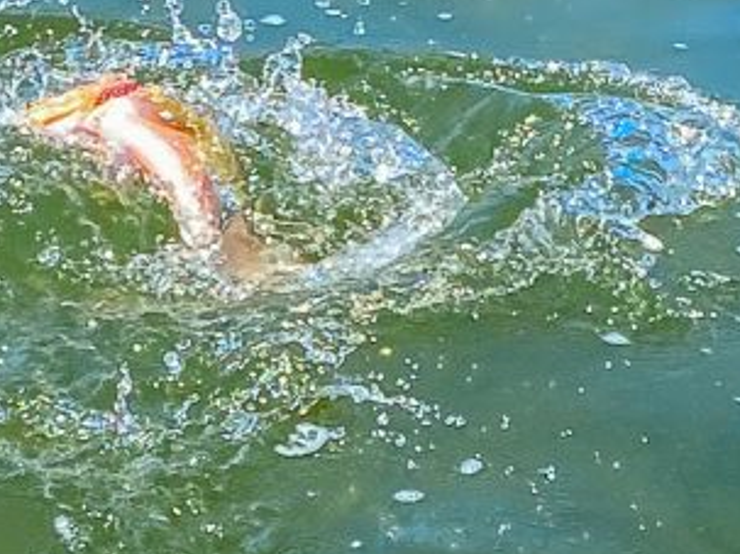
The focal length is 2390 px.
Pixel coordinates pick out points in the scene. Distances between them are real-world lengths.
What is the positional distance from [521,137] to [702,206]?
546 millimetres

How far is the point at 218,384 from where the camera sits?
5.58m

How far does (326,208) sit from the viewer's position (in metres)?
6.29

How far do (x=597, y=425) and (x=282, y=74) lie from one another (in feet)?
5.56

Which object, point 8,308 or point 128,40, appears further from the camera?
point 128,40

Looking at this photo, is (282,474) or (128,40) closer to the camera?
(282,474)

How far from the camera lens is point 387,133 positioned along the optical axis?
6602 millimetres

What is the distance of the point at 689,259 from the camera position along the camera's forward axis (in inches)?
246

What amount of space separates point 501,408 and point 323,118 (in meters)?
1.31

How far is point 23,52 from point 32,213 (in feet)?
3.24

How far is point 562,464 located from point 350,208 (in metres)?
1.09

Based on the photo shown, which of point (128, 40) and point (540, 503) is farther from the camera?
point (128, 40)

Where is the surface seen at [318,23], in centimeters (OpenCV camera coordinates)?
(-16, -77, 725)

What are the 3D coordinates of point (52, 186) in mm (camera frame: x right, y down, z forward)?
(-834, -237, 6253)

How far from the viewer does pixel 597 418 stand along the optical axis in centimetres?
567

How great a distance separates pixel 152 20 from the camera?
725cm

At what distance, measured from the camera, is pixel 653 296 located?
607 centimetres

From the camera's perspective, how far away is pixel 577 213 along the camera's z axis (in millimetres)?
6325

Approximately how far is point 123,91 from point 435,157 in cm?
88

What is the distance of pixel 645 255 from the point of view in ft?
20.4

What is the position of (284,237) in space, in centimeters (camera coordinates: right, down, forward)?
(-22, -10, 616)
